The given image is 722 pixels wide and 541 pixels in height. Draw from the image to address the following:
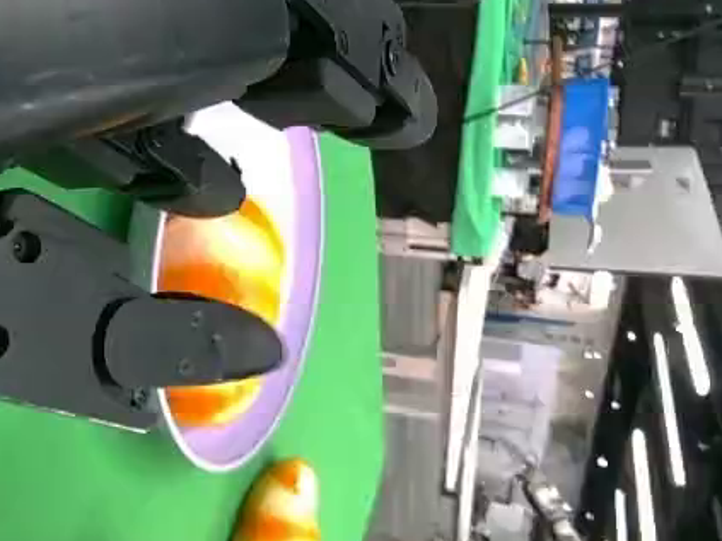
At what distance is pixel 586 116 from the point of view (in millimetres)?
1160

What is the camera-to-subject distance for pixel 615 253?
4.828ft

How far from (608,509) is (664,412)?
1.037m

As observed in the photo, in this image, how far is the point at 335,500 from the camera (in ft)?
2.090

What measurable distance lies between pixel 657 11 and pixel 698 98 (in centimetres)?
33.0

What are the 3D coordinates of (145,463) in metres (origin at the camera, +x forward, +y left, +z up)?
(0.289, 0.094, -0.085)

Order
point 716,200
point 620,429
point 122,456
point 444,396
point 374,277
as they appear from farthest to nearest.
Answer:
point 620,429 > point 716,200 > point 444,396 > point 374,277 > point 122,456

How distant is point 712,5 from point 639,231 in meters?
1.224

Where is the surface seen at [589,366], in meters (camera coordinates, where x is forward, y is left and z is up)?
(5.825, -1.901, -0.800)

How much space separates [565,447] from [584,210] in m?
5.216

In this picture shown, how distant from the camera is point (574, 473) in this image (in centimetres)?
592.4

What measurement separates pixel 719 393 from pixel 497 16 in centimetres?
484.8

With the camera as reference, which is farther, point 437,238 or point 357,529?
point 437,238

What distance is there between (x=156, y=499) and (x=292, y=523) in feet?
0.393

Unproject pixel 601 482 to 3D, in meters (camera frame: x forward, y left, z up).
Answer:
(5.869, -2.011, -1.785)

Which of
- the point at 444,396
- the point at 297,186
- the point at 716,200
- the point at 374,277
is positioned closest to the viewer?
the point at 297,186

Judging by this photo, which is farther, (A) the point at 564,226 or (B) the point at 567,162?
(A) the point at 564,226

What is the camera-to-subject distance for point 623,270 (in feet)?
4.706

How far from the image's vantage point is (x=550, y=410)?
586.7 cm

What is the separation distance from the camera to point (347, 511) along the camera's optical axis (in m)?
0.690

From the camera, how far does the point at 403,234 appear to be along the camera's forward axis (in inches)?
47.45

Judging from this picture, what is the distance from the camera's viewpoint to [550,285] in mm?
5866

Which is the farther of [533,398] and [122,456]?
[533,398]
